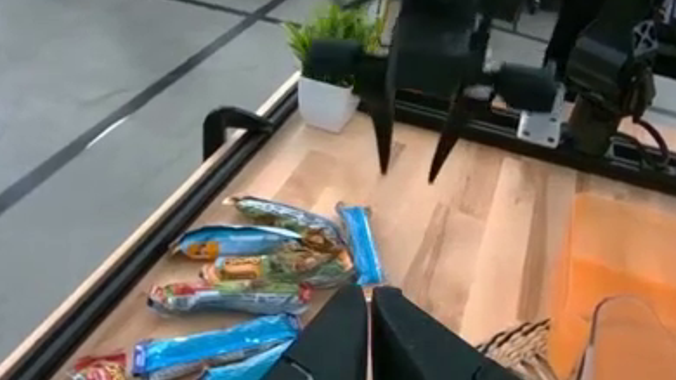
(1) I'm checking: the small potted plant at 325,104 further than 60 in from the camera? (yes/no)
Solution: No.
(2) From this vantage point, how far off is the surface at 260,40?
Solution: 111.9 in.
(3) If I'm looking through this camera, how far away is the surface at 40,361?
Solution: 15.3 in.
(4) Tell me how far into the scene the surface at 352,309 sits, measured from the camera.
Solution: 3.6 in.
